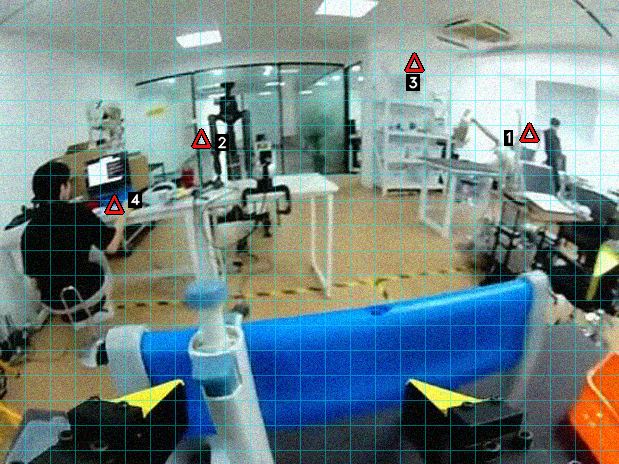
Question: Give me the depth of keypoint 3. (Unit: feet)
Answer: 13.3 ft

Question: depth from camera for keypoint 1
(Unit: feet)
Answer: 8.1 ft

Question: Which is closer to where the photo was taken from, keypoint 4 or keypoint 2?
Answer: Keypoint 4

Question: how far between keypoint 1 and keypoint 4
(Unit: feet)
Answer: 12.4 ft

